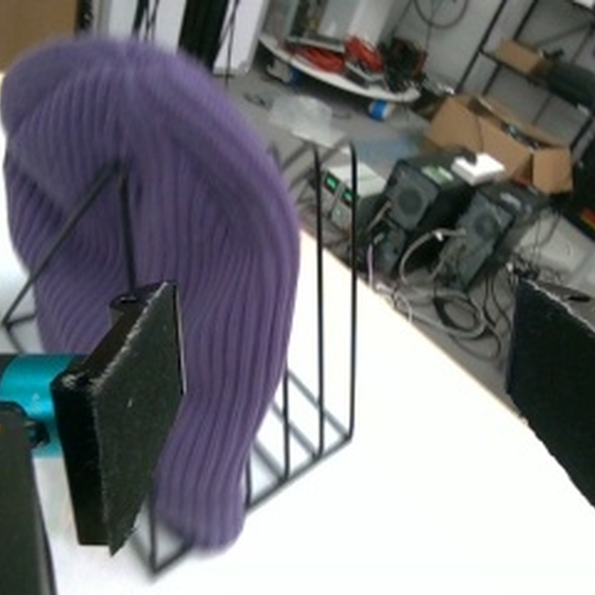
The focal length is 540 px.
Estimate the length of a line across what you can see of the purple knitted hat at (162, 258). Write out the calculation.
Real span ≈ 23.2 cm
Endpoints: (99, 42), (241, 527)
Apparent span = √((241 - 99)² + (527 - 42)²) = 505 px
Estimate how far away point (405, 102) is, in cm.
311.7
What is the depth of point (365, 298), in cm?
51.9
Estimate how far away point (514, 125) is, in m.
2.62
